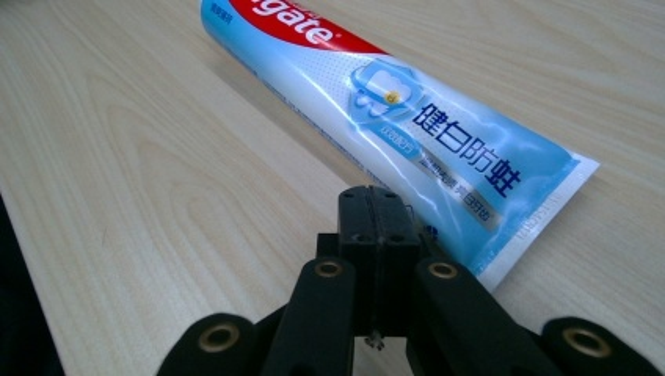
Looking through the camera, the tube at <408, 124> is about 12 cm away.
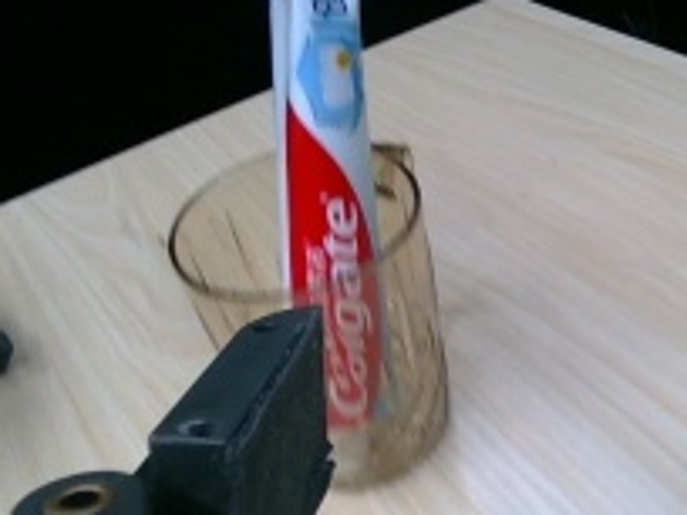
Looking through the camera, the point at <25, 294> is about 41 cm away.
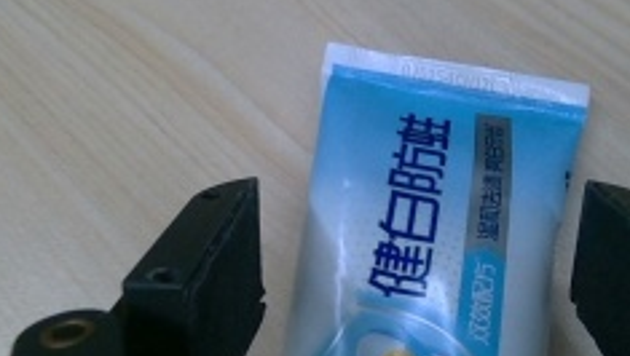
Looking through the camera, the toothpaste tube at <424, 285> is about 10 cm away.
